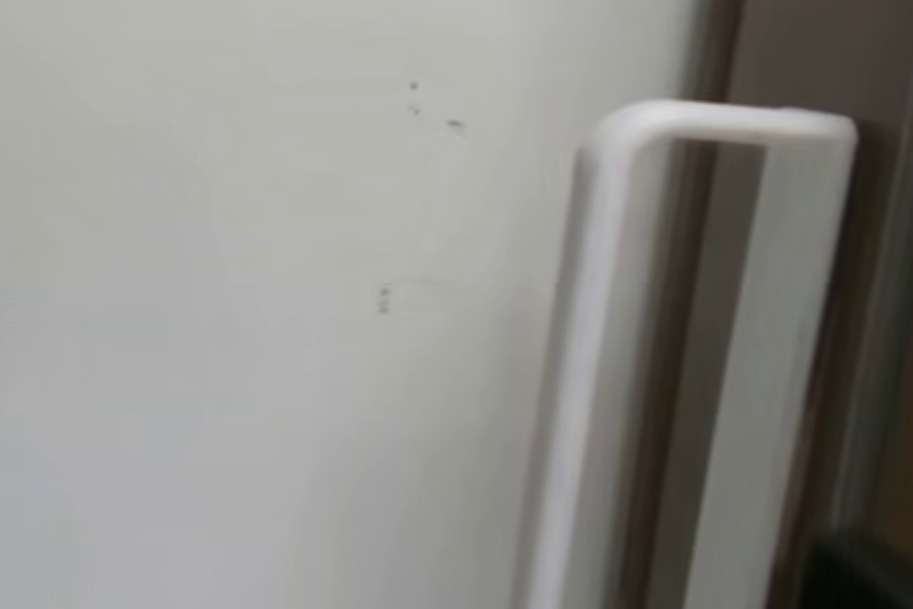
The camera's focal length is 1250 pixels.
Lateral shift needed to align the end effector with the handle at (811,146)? right: 7.5 centimeters
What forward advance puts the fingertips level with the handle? about 6.8 centimeters
